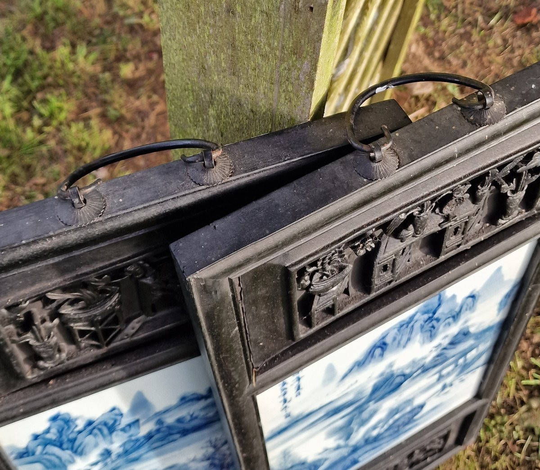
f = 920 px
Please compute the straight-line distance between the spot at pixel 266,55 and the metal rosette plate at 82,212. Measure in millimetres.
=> 138 mm
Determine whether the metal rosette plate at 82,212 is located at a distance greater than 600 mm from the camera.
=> no
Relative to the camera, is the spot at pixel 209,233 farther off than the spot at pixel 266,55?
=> no
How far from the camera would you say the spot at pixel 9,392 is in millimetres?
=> 489 mm
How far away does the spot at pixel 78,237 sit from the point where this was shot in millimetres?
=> 436 mm
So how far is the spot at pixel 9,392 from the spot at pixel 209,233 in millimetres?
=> 154 mm
